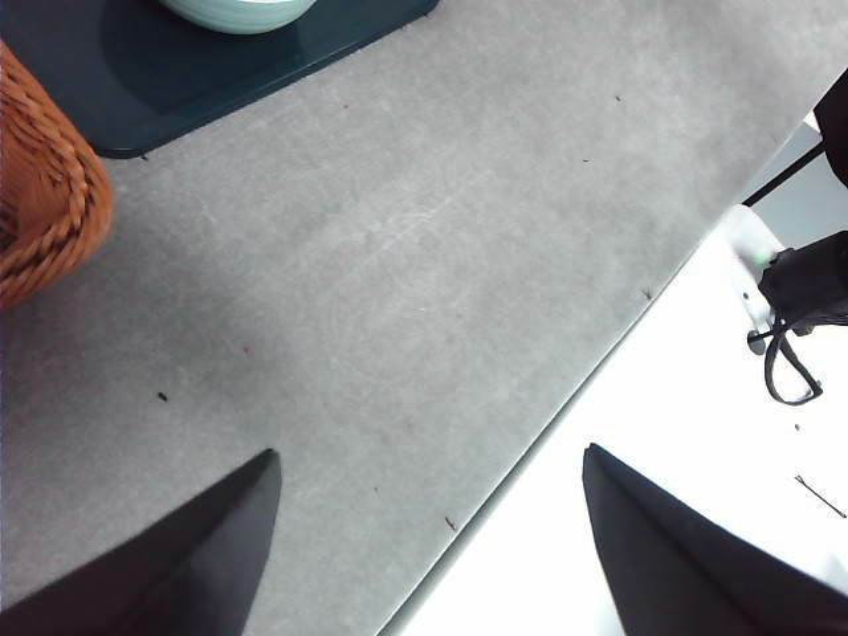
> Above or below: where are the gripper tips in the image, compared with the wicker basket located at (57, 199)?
below
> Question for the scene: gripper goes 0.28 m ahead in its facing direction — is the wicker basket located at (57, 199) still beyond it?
no
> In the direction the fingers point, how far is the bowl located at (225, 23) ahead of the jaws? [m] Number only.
0.256
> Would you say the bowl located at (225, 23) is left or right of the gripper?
left
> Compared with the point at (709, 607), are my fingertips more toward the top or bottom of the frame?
top
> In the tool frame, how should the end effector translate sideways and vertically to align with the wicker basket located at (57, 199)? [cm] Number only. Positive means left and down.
14.6, -3.2
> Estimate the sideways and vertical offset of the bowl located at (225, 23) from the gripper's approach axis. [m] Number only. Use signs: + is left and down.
0.113, -0.106
